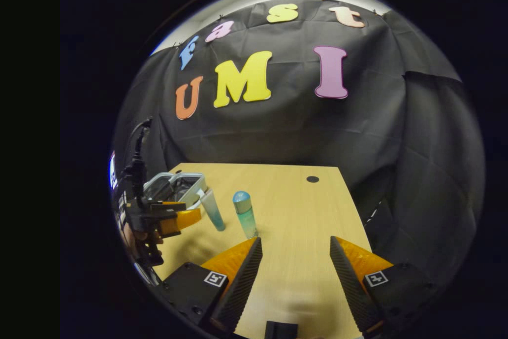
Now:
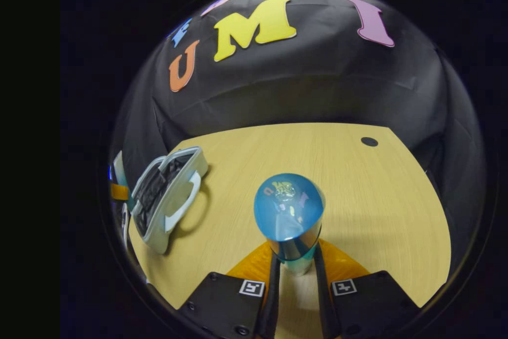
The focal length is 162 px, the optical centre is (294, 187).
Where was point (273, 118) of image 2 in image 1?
[253, 158]
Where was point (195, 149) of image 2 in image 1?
[200, 175]
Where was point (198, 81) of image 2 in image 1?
[200, 118]
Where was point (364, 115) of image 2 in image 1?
[319, 157]
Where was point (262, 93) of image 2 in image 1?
[245, 139]
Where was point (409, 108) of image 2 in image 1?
[359, 149]
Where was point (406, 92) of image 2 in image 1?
[357, 136]
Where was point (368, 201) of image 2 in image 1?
[294, 217]
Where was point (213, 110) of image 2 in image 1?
[209, 146]
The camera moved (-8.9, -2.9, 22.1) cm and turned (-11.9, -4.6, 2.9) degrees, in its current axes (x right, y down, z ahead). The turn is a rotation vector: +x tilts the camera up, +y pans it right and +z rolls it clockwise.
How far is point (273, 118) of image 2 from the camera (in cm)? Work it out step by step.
Match in image 1: (253, 158)
Lens distortion: too large to triangulate
Estimated depth ≈ 58.9 cm
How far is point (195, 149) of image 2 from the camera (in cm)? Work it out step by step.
Match in image 1: (200, 175)
Lens distortion: too large to triangulate
Estimated depth ≈ 35.0 cm
